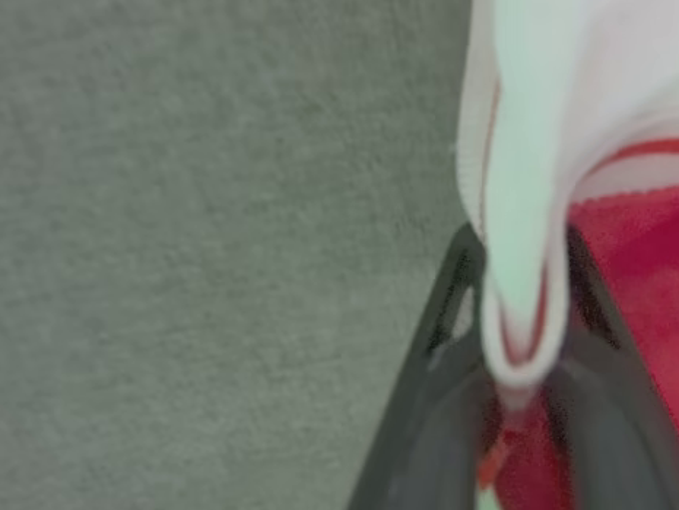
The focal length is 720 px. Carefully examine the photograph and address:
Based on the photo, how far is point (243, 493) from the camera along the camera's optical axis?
17.7cm

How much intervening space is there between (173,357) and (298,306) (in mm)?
28

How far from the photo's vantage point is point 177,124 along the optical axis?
0.141 metres

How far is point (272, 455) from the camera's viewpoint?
0.172 meters

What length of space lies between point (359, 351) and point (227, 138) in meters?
0.052

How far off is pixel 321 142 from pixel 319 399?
57 millimetres

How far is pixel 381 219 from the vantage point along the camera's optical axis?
144 mm

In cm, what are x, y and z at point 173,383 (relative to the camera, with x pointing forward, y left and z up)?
(16.7, 3.3, -2.5)

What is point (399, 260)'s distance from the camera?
0.487 feet

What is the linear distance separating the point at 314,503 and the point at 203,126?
0.286ft

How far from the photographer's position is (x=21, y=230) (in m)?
0.155

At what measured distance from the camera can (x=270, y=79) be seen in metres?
0.135

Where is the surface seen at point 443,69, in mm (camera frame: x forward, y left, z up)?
(129, -18, 34)

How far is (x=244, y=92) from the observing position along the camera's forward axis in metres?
0.136

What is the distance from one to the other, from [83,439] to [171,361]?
2.7 centimetres

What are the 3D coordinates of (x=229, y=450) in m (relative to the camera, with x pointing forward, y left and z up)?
(0.173, 0.022, -0.041)

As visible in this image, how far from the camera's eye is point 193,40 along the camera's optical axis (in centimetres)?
13.3
